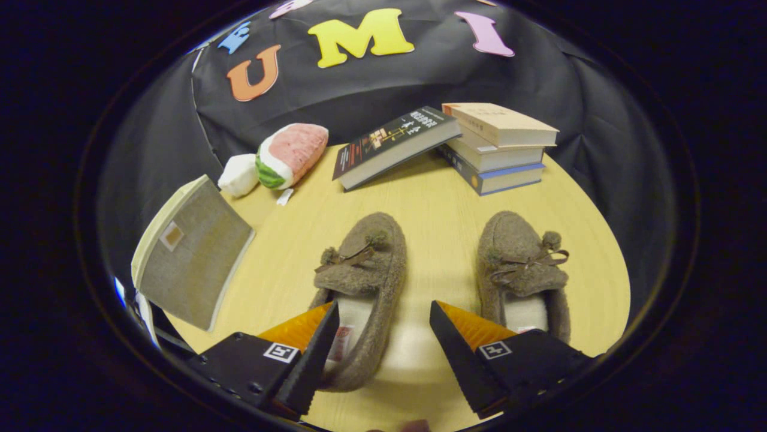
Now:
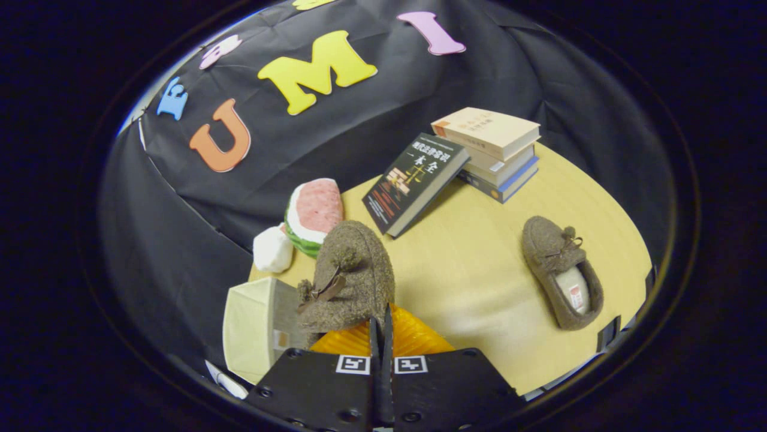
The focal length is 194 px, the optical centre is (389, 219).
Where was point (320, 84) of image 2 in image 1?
[356, 48]
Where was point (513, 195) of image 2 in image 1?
[497, 192]
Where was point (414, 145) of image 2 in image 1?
[412, 114]
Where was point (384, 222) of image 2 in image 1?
[341, 170]
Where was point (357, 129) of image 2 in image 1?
[372, 94]
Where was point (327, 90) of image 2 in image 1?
[360, 54]
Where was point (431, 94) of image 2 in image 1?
[460, 83]
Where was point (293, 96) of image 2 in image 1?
[328, 52]
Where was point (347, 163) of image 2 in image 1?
[349, 121]
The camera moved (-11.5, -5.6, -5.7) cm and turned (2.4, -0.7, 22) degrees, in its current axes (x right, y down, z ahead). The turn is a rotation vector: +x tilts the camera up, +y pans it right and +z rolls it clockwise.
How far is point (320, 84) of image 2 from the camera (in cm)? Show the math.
Match in image 1: (356, 48)
Lens distortion: too large to triangulate
Estimated depth ≈ 46.5 cm
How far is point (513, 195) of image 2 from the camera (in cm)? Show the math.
Match in image 1: (497, 192)
Lens distortion: too large to triangulate
Estimated depth ≈ 37.9 cm
